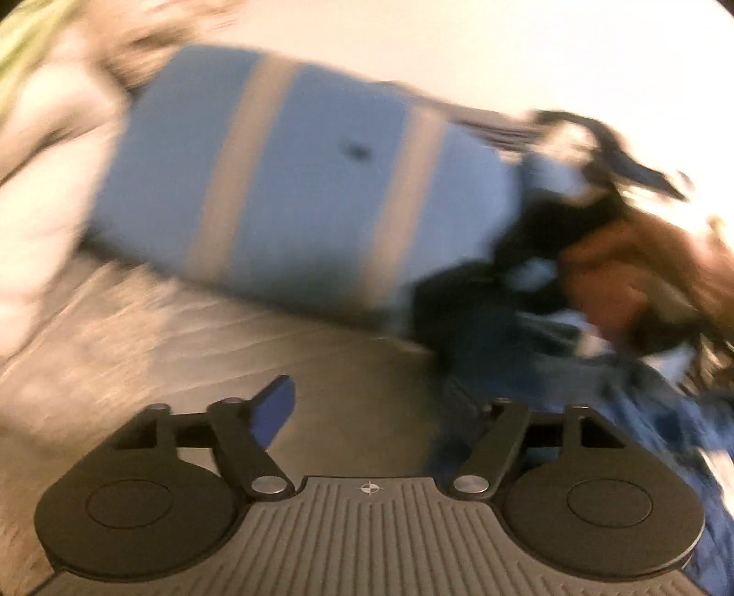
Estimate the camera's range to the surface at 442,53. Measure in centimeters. The surface at 442,53 sits about 63.0 cm away.
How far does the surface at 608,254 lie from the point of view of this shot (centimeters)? Around 18.2 cm.
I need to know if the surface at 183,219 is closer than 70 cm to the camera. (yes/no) yes
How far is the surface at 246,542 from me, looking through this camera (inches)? The camera is 1.7 in from the surface at 246,542.
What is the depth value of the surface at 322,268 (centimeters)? Approximately 39.8 cm.
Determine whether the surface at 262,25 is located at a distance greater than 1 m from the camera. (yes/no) no
